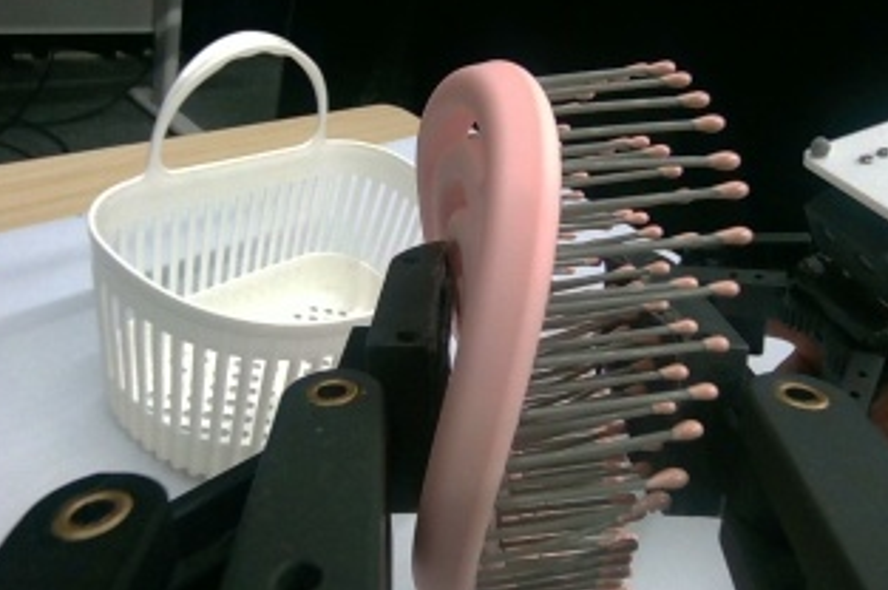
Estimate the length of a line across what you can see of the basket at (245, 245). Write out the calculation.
Real size ≈ 15.2 cm
Opposite edges: (111, 401), (325, 133)
Size in the image = √((325 − 111)² + (401 − 133)²) = 343 px
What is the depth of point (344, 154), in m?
0.321
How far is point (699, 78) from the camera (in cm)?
125.8
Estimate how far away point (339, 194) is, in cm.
33.1
